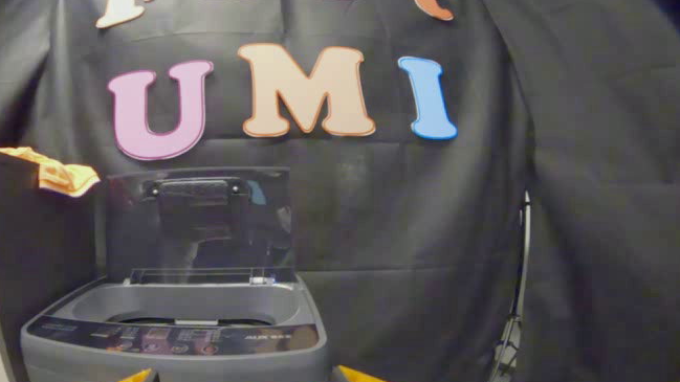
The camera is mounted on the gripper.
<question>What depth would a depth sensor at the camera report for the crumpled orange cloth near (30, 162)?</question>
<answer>30.7 centimeters</answer>
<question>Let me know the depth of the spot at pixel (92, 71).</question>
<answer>75.8 centimeters</answer>
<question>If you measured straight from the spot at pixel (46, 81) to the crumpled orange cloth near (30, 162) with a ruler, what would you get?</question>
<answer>71.2 centimeters</answer>
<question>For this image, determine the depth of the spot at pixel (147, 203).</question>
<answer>53.6 centimeters</answer>
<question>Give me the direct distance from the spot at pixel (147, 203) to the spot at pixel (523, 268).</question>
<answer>109.1 centimeters</answer>
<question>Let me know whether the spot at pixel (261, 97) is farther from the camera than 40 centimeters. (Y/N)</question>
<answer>Y</answer>
